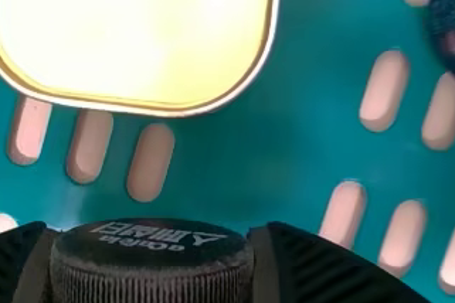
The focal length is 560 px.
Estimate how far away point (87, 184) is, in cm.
15.9
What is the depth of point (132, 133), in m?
0.157
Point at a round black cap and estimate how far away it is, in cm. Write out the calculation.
Position in the image: (149, 290)
Edge pixels: (52, 290), (249, 295)
Size in the image = sqrt((249 - 52)**2 + (295 - 290)**2) = 197 px
Real size ~ 3.7 cm
Distance = focal length * real size / size in the image = 560 * 3.7 / 197 = 10.5 cm
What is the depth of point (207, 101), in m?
0.105
